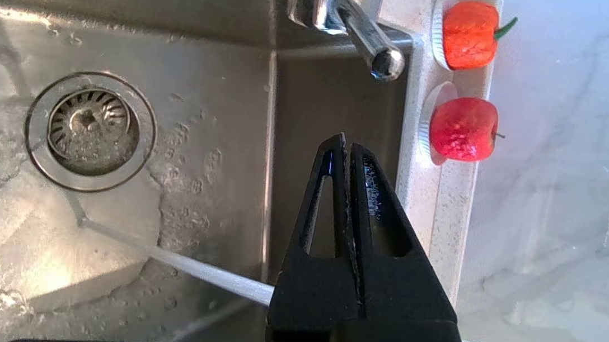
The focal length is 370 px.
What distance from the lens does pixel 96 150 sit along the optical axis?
37.4 cm

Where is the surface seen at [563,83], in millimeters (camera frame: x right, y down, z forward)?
(314, -106, 435)

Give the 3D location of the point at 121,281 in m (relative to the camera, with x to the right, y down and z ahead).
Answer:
(-0.200, 0.121, 0.400)

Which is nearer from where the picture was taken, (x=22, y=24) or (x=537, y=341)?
(x=22, y=24)

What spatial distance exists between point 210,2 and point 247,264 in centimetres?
38.0

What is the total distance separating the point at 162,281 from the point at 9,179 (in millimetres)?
198

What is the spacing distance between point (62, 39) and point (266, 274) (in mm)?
419

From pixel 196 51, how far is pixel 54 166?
0.202m

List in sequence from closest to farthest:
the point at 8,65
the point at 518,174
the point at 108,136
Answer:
1. the point at 8,65
2. the point at 108,136
3. the point at 518,174

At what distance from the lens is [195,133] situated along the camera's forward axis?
17.81 inches

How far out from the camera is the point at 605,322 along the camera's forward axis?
0.433 m

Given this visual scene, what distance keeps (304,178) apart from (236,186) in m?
0.097

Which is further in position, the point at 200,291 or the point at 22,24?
the point at 200,291

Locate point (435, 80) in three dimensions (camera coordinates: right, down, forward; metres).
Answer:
(0.163, -0.113, 0.451)

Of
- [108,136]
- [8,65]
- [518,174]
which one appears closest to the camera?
[8,65]

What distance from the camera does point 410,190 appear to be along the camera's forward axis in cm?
43.8

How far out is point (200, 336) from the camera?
0.497 metres

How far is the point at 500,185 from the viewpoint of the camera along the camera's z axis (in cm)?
48.8

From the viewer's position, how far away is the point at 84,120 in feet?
1.198

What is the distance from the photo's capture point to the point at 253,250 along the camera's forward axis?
0.562 meters

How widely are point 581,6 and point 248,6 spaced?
39.1 centimetres

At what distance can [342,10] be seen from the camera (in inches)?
6.90
